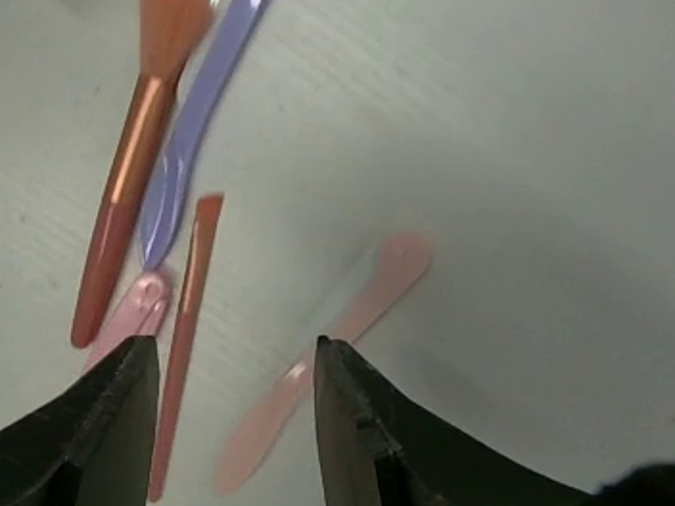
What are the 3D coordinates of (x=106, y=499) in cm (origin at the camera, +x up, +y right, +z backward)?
(-3.1, -2.9, -9.2)

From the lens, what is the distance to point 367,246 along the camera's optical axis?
23.3 cm

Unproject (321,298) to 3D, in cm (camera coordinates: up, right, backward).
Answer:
(-1.4, -0.6, -23.6)

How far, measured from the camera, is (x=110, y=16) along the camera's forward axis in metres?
0.226

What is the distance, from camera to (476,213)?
230 millimetres

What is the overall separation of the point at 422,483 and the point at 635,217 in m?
0.173

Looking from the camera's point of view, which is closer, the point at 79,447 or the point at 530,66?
the point at 79,447

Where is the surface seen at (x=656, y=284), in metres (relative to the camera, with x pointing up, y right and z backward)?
(-0.009, 0.091, -0.231)

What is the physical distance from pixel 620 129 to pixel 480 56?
0.146ft

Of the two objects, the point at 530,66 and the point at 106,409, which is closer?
the point at 106,409

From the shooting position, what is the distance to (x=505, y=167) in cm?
22.8

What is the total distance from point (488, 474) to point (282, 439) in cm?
16.9

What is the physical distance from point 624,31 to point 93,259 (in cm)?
16.9

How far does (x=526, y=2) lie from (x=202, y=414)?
0.159m

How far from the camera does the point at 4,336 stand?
0.242 meters

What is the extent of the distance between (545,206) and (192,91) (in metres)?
0.109

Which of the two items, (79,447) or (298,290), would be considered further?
(298,290)

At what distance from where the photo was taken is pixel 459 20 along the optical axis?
0.223 meters

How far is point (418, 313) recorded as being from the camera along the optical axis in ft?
0.771

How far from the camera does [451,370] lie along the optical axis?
23.7 centimetres

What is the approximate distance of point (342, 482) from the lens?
10.6 centimetres
